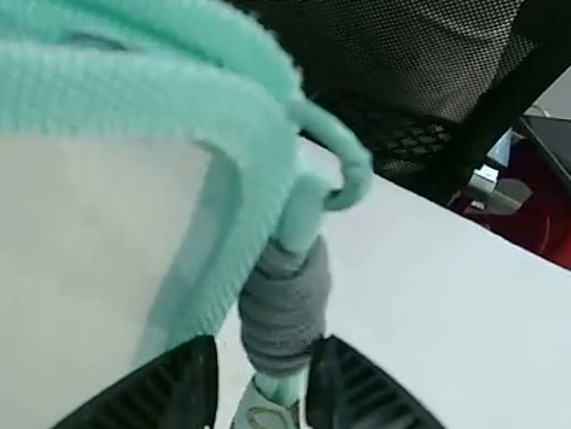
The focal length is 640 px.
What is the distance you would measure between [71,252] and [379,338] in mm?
171

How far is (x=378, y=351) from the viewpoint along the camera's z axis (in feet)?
1.140

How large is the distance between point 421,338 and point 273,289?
251mm

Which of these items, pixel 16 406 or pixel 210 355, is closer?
pixel 210 355

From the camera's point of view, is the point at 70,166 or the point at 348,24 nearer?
the point at 70,166

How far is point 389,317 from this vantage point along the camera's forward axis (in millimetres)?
367

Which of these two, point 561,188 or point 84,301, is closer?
point 84,301

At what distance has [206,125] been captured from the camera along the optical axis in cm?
11.8

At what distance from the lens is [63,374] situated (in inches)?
10.61

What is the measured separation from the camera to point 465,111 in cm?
66.9

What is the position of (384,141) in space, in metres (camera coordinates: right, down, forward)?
(0.107, -0.079, 0.710)

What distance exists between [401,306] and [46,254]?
0.200 meters

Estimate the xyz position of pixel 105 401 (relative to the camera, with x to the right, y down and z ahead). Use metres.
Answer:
(-0.031, 0.032, 0.107)

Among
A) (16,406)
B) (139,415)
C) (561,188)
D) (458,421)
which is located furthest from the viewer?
(561,188)

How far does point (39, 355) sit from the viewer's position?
10.67 inches

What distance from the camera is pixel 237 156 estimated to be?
12.3cm

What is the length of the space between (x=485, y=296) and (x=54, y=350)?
0.266 meters

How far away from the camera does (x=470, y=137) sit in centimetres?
67.6

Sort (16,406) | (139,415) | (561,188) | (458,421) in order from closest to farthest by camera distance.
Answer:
(139,415), (16,406), (458,421), (561,188)

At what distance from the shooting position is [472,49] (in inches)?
24.10

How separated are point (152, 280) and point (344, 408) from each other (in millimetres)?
225

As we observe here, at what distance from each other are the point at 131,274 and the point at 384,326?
5.67 inches

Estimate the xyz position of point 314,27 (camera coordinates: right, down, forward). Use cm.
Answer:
(2.9, -18.7, 66.0)
